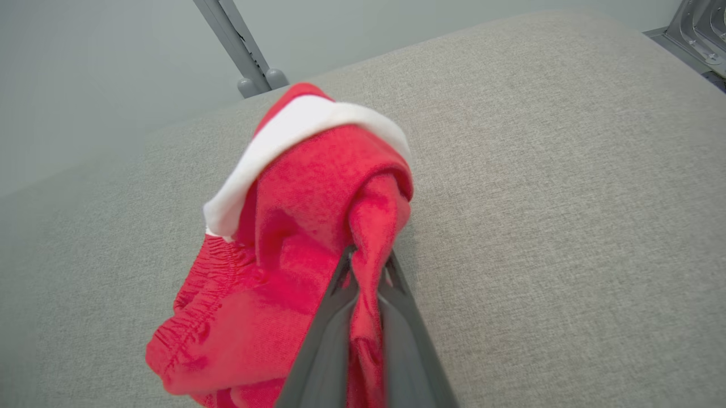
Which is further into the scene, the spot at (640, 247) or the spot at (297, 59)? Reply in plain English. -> The spot at (297, 59) is further.
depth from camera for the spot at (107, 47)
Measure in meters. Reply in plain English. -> It's roughly 0.518 meters from the lens.
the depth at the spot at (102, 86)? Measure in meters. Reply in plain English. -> It's about 0.576 meters away.
